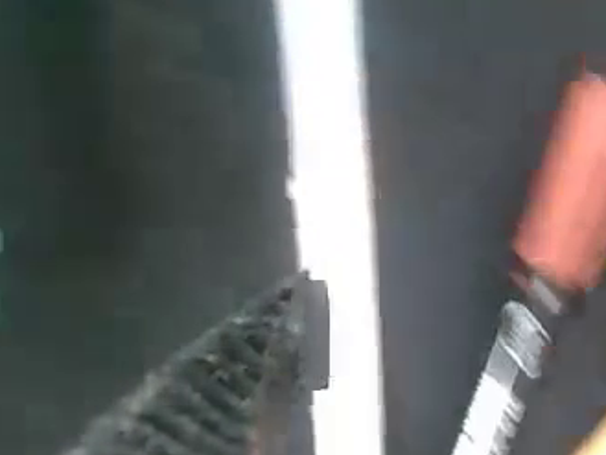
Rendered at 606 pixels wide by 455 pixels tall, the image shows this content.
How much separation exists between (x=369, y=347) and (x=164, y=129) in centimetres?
6.6

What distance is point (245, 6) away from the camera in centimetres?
17.9

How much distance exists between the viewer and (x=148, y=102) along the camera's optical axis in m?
0.183

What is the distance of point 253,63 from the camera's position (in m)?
0.181

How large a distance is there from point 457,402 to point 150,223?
0.265 ft

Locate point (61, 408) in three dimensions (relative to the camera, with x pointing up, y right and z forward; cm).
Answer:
(-4.0, -5.3, 19.6)

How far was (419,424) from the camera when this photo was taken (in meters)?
0.195

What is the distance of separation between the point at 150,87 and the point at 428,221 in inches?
2.64

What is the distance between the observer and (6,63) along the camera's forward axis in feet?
0.598

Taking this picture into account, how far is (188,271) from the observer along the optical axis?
0.622 ft

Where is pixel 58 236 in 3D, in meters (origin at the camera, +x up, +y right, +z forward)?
(-0.002, -0.053, 0.189)

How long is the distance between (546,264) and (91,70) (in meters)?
0.107

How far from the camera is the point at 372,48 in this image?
0.179m

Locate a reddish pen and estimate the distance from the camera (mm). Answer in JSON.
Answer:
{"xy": [575, 181], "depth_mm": 175}

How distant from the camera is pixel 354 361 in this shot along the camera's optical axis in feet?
0.631

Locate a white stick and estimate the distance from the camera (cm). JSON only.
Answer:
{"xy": [321, 126], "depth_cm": 18.3}
